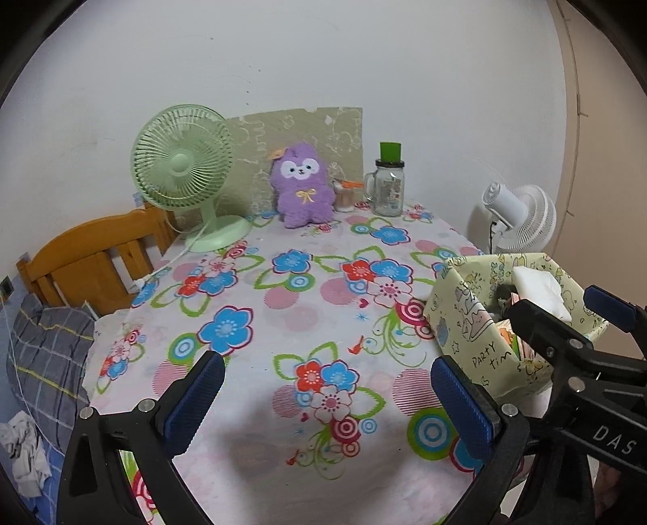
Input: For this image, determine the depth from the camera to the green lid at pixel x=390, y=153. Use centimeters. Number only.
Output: 51.2
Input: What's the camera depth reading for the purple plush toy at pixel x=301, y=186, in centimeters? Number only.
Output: 53.5
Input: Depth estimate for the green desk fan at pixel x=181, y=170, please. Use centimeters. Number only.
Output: 35.8
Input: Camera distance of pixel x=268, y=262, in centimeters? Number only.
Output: 45.0
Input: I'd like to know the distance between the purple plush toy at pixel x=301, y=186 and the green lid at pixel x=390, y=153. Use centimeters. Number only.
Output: 22.4
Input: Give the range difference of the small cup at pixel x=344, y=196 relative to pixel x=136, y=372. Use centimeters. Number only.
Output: 35.7
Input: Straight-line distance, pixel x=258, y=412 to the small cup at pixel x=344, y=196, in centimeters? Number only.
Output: 53.2
